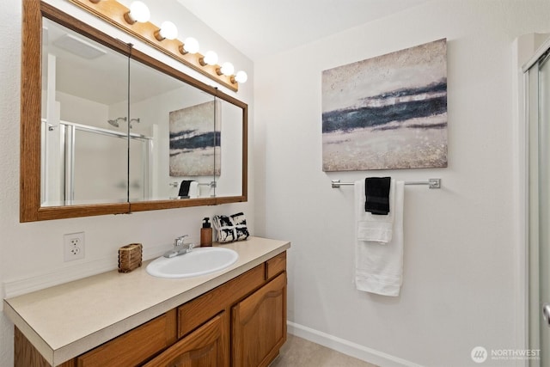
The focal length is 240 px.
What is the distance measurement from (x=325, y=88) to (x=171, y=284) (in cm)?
160

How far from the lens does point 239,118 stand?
6.31 feet

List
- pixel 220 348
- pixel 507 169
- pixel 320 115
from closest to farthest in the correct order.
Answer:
pixel 220 348 → pixel 507 169 → pixel 320 115

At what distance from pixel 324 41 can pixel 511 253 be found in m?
1.80

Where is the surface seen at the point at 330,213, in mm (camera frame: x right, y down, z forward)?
(415, 225, 1822)

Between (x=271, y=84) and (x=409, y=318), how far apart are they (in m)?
2.00

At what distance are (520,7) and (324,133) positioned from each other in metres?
1.21

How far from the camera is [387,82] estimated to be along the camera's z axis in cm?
159

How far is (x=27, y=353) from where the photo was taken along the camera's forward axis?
79 centimetres

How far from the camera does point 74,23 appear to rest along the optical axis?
962mm

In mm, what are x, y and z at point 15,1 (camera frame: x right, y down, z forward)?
(-973, -682, 911)

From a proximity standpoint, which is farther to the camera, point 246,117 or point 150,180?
point 246,117

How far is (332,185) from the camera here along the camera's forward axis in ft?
5.93

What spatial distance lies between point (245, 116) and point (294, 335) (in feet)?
5.91

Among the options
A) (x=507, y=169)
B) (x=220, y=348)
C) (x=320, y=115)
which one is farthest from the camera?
(x=320, y=115)

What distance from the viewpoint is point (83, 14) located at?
109 centimetres

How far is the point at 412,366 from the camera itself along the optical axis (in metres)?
1.54

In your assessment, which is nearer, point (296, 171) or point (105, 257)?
point (105, 257)

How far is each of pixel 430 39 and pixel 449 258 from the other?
1.34 metres

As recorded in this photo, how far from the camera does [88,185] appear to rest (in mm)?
1041

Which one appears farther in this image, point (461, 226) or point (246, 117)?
point (246, 117)

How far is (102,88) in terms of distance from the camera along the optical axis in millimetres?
1106

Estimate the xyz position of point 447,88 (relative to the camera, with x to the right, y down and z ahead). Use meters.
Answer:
(1.02, -0.57, 1.44)
